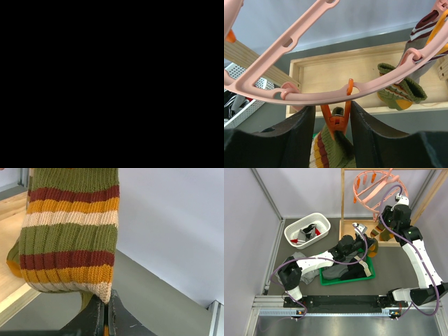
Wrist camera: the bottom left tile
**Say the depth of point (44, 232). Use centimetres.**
~13.4 cm.

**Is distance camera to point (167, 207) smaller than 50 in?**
Yes.

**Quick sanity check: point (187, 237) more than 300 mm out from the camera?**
Yes.

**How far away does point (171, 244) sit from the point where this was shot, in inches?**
~22.8 in.

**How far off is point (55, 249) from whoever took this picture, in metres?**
~0.130 m.

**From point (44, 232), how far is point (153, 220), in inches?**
~18.4 in.

